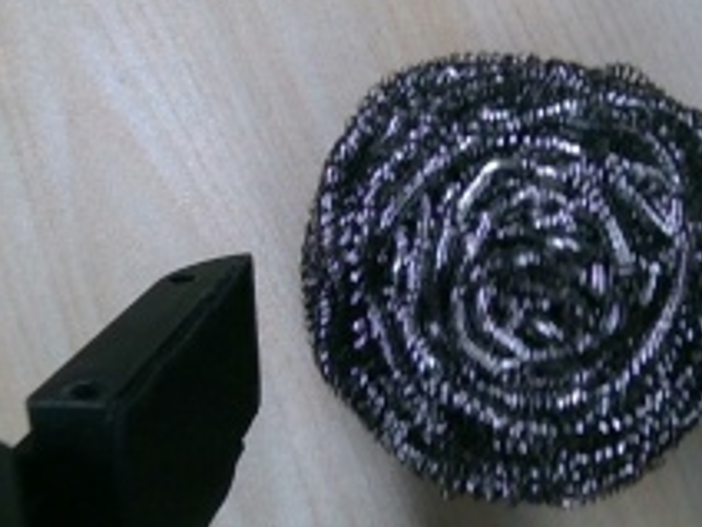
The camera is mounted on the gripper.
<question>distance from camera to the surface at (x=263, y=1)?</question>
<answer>129 millimetres</answer>
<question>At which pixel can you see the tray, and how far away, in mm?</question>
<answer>tray not found</answer>
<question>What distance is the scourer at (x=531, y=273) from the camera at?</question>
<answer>81 millimetres</answer>
